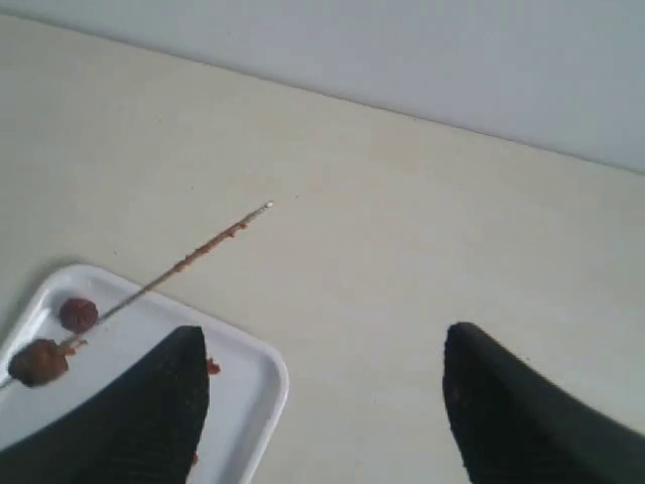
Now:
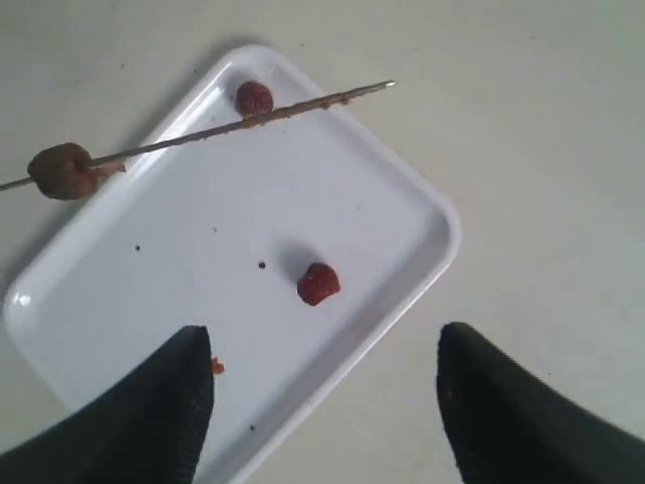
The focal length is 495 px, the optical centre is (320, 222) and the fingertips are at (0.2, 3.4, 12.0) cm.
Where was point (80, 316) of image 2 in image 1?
out of view
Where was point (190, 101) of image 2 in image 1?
[20, 329]
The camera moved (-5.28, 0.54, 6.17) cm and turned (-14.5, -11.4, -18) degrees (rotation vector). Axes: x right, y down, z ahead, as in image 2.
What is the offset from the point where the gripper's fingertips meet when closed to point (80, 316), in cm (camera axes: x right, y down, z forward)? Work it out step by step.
Same point in image 1: out of view, so can't triangulate
Depth by eye: about 33.1 cm
Right of the camera: about -15.9 cm
Down from the camera: about 6.2 cm
Offset = (right, down, depth) - fingertips = (-15.9, 6.2, 33.1) - (0.2, 3.4, 12.0) = (-16.1, 2.8, 21.1) cm
Between the fingers? no
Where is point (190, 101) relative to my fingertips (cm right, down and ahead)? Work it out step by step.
Same point in image 1: (20, 329)
Lens distortion: small
With the camera's turn undone = (20, 329) rotated by (14.5, 11.4, 18) degrees = (143, 126)
Parallax in x = 143 - 190 = -47 px
Pixels from centre = 143 - 320 = -177 px
Depth = (focal length * move right - pixels from centre * move ahead) / parallax = (495 * (-5.28) - (-177) * 6.17) / (-47) = (-2613.6 - (-1092.09)) / (-47) = -1521.51 / (-47) = 32.4 cm
Right of the camera = (x - centre x) * depth / focal length = (190 - 320) * 32.4 / 495 = -8.5 cm
Down from the camera = (y - centre y) * depth / focal length = (101 - 222) * 32.4 / 495 = -7.9 cm
Offset = (right, down, depth) - fingertips = (-8.5, -7.9, 32.4) - (0.2, 3.4, 12.0) = (-8.7, -11.3, 20.4) cm
Between the fingers? no
